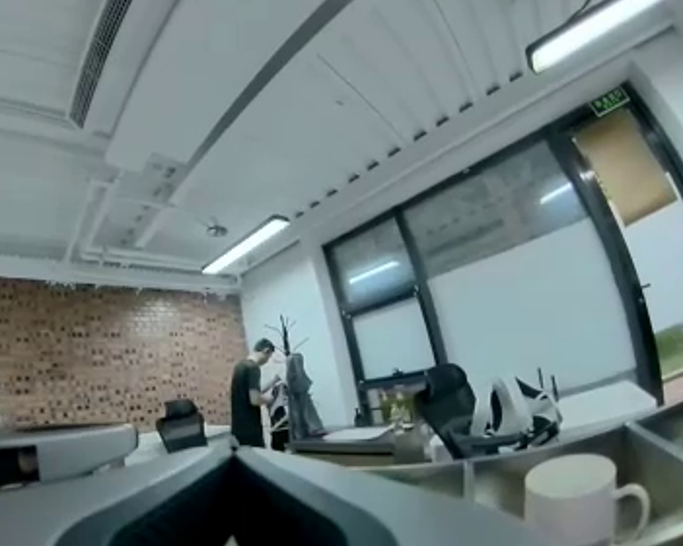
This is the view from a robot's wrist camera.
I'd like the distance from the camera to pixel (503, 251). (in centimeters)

~297.0 cm.

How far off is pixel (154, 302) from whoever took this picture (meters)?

~3.248 m.

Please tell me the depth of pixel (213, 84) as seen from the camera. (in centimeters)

~126.6 cm.

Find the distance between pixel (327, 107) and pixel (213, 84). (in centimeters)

~118.6 cm.

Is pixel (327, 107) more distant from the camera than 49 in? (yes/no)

Yes.

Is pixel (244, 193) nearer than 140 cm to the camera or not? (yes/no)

No.

